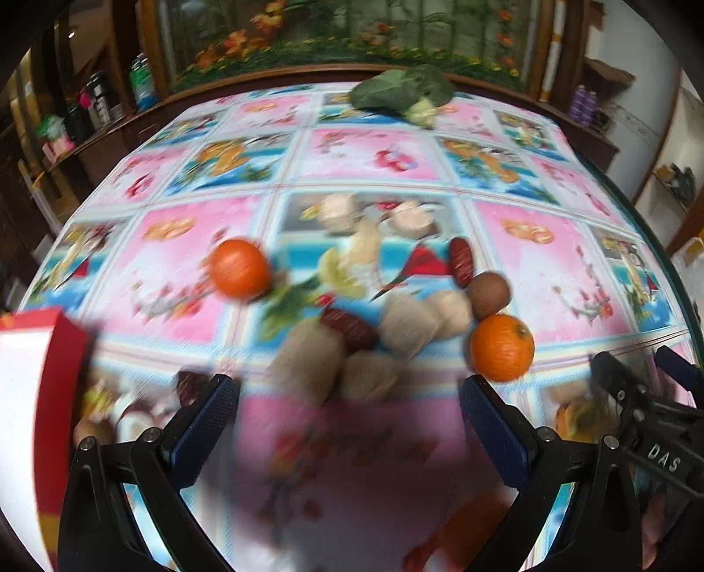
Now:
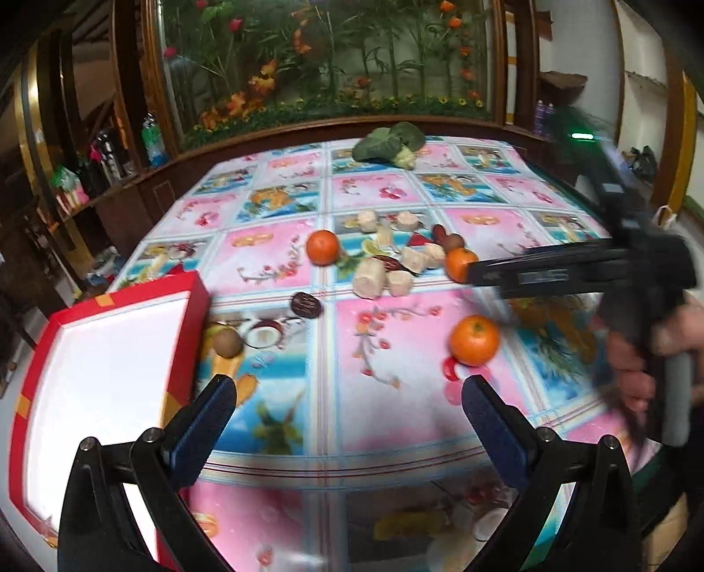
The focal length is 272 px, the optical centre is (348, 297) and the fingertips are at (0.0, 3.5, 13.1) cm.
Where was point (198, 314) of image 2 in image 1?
[68, 367]
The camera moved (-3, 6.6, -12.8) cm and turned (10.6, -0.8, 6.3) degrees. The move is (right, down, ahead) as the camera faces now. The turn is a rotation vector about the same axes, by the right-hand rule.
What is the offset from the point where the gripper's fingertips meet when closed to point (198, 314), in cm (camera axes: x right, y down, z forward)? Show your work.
In image 1: (68, 367)
Lens distortion: too large to triangulate
Depth by eye ≈ 20.2 cm
Right of the camera ≈ -12.6 cm
Down from the camera ≈ 1.4 cm
Offset = (right, down, depth) − fingertips = (-12.6, 1.4, 20.2) − (0.0, 3.5, 13.1) = (-12.6, -2.1, 7.1) cm
Would the fingertips close on that exact spot? no
